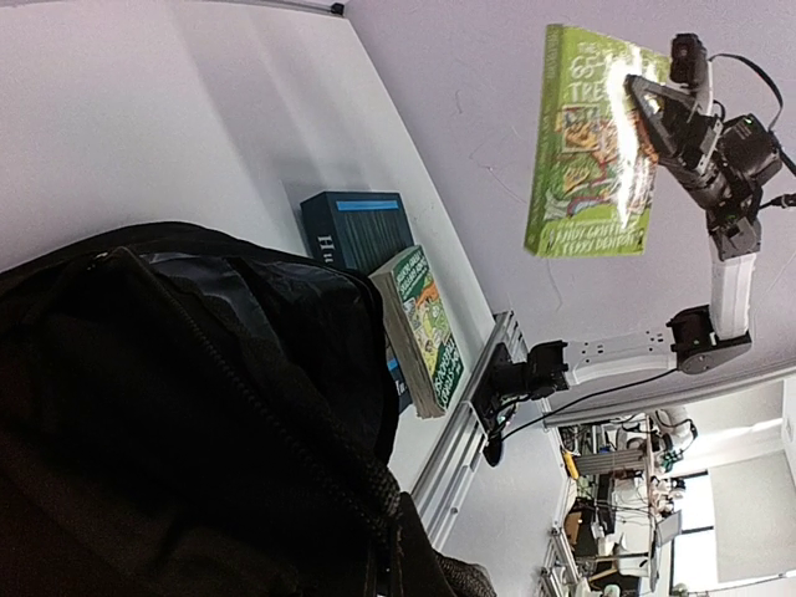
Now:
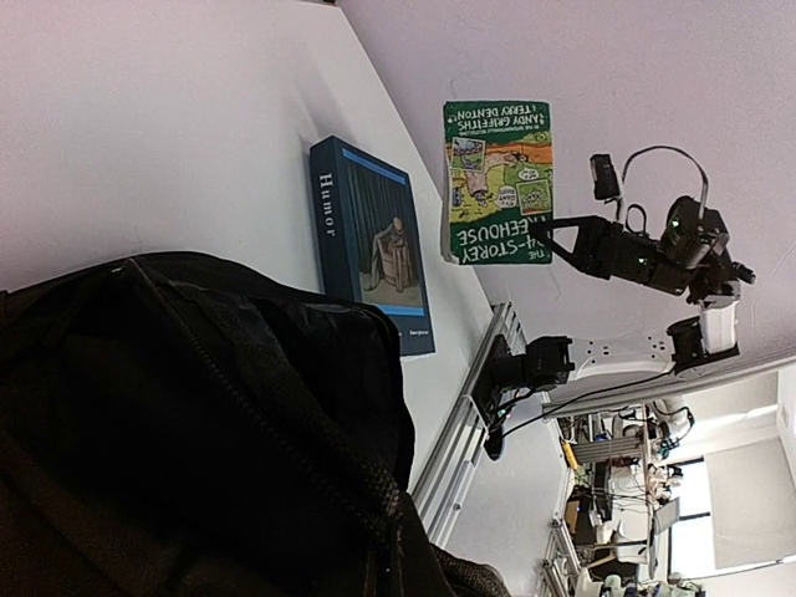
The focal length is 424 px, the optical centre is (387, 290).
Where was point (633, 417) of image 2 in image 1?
[637, 429]
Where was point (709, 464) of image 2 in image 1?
[713, 477]
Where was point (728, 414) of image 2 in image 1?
[732, 428]
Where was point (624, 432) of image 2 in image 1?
[628, 444]
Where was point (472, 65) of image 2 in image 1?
[476, 77]
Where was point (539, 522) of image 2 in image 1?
[538, 531]
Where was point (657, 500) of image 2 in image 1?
[659, 513]
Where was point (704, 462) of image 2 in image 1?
[708, 475]
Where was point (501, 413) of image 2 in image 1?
[501, 420]
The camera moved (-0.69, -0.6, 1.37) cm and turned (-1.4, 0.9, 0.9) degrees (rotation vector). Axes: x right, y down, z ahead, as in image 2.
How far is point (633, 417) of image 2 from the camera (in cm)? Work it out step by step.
Match in image 1: (637, 429)
Lens distortion: too large to triangulate
Depth ≈ 325.1 cm
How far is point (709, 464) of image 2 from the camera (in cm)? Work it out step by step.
Match in image 1: (713, 477)
Lens distortion: too large to triangulate
Depth ≈ 369.7 cm
